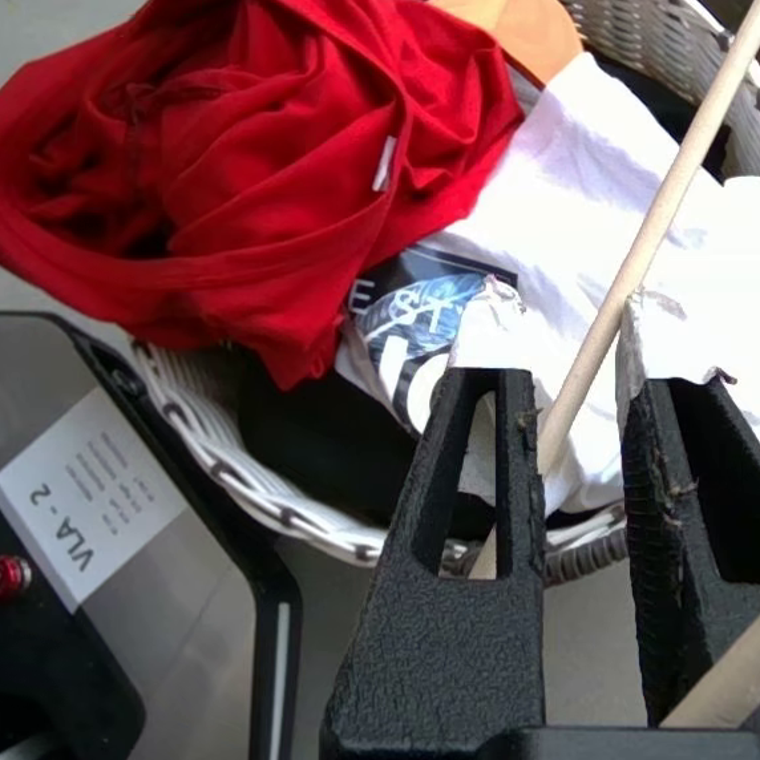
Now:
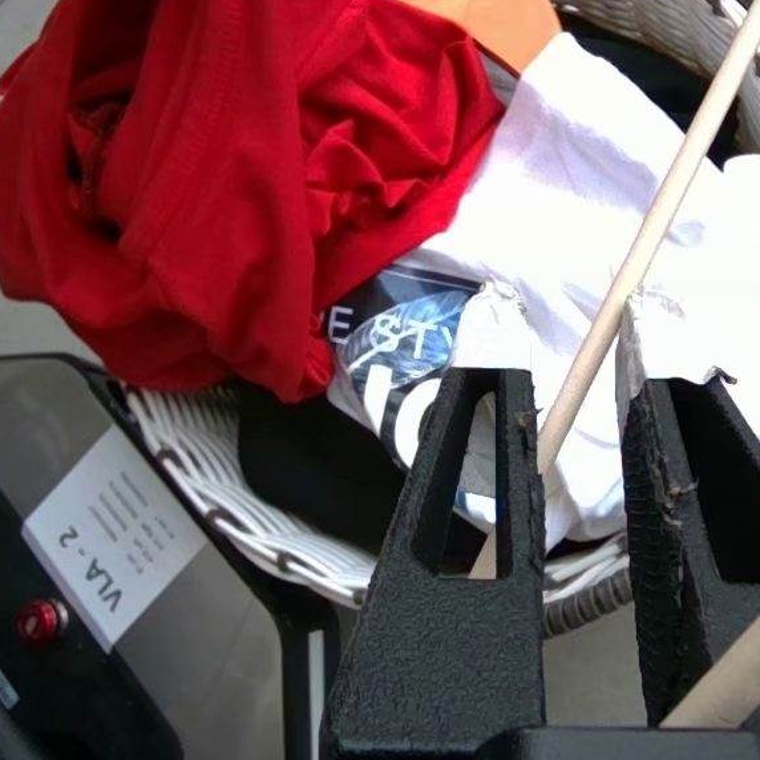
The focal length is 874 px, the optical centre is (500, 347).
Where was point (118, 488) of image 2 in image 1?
[98, 448]
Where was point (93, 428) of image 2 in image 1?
[75, 389]
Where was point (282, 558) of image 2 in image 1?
[285, 513]
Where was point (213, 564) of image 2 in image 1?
[190, 528]
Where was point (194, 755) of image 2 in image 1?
[156, 718]
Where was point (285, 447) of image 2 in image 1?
[286, 412]
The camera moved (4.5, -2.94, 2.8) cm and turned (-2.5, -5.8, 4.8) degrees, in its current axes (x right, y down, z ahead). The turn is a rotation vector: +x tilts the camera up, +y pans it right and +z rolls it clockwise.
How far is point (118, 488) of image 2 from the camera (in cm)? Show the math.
In image 1: (98, 448)
Lens distortion: small
With the camera's turn undone = (98, 448) rotated by (2.5, 5.8, -4.8) degrees = (210, 435)
Disparity in x = 210 - 118 = 92 px
Pixels from centre = 210 - 500 = -290 px
Depth = (focal length × move right - pixels from centre × move ahead) / disparity = (874 × 4.5 - (-290) × 2.8) / 92 = (3933 - (-812)) / 92 = 4745 / 92 = 51.6 cm
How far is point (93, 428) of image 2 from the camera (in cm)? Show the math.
In image 1: (75, 389)
Lens distortion: small
With the camera's turn undone = (75, 389) rotated by (2.5, 5.8, -4.8) degrees = (183, 380)
Disparity in x = 183 - 93 = 90 px
Pixels from centre = 183 - 500 = -317 px
Depth = (focal length × move right - pixels from centre × move ahead) / disparity = (874 × 4.5 - (-317) × 2.8) / 90 = (3933 - (-887.6)) / 90 = 4820.6 / 90 = 53.6 cm
